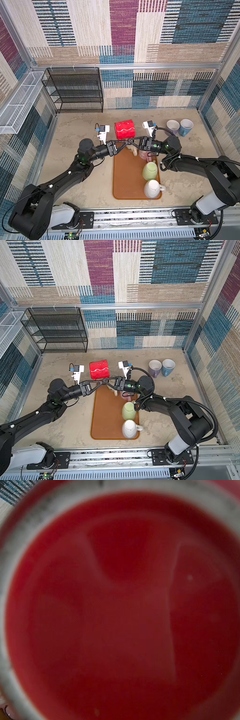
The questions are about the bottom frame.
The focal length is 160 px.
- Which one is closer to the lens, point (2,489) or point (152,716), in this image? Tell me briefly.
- Point (152,716) is nearer.
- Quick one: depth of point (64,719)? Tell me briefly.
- Approximately 4.5 centimetres.
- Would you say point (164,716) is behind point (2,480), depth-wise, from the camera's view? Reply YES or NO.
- NO.
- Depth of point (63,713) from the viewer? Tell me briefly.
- I'd estimate 4.5 centimetres.
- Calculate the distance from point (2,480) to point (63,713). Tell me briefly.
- Around 61.5 centimetres, point to point.
